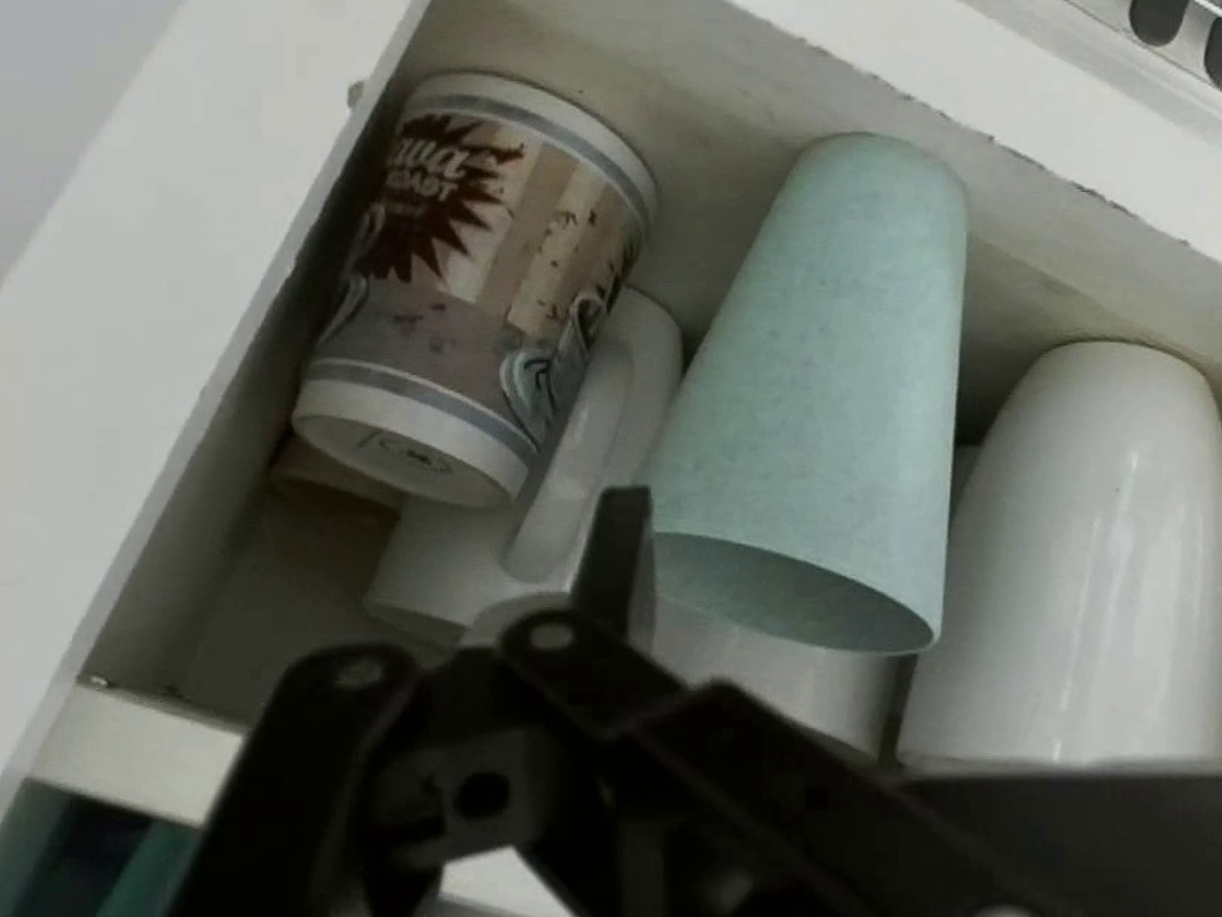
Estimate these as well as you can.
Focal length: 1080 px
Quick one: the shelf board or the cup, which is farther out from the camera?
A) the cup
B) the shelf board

B) the shelf board

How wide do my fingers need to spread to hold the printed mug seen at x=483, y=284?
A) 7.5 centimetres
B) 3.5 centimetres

A) 7.5 centimetres

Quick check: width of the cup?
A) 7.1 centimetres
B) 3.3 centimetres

A) 7.1 centimetres

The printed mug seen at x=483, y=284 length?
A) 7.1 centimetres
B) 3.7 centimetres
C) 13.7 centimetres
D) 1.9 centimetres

C) 13.7 centimetres

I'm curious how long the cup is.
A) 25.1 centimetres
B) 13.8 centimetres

B) 13.8 centimetres

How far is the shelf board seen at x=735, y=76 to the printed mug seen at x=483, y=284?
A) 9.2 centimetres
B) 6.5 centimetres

A) 9.2 centimetres

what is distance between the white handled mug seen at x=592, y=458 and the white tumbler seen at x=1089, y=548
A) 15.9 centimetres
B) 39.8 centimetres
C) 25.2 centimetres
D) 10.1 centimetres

A) 15.9 centimetres

